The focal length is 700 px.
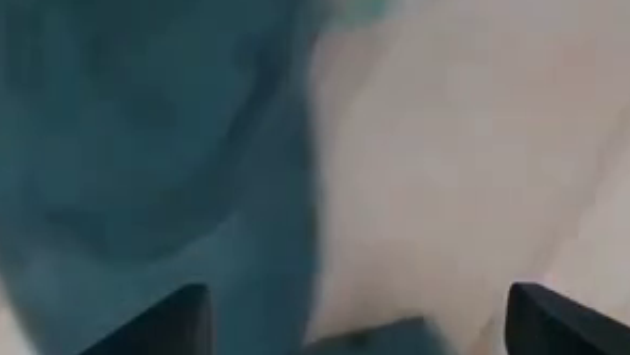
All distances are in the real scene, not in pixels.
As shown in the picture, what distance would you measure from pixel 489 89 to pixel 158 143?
163 mm

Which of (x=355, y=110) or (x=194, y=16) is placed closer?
(x=194, y=16)

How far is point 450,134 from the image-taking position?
0.320 metres

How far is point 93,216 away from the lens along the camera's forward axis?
0.772ft

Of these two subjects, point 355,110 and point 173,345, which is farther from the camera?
point 355,110

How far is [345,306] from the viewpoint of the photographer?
12.48 inches

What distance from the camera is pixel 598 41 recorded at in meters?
0.319

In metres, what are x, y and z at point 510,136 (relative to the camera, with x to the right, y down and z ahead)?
(0.088, -0.018, 0.319)

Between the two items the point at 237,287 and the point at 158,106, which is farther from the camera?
the point at 237,287

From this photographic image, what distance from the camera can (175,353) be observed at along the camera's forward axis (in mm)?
83

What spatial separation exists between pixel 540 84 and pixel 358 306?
5.13 inches

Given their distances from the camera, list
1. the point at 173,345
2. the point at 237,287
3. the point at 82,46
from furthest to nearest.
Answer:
the point at 237,287 > the point at 82,46 > the point at 173,345

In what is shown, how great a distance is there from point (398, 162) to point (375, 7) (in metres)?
0.073

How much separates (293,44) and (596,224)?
0.533 feet

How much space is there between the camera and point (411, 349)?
0.292m

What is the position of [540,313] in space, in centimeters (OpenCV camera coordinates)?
(3.0, 1.8, 9.4)

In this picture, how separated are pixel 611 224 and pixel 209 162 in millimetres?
185

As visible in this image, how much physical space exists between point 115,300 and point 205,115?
10.6 cm

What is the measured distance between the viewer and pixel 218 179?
251 millimetres

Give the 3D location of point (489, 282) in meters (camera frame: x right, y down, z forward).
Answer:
(0.078, 0.047, 0.314)

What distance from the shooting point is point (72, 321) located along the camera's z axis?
0.302m

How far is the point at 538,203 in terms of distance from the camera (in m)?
0.315

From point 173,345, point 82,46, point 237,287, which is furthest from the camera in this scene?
point 237,287
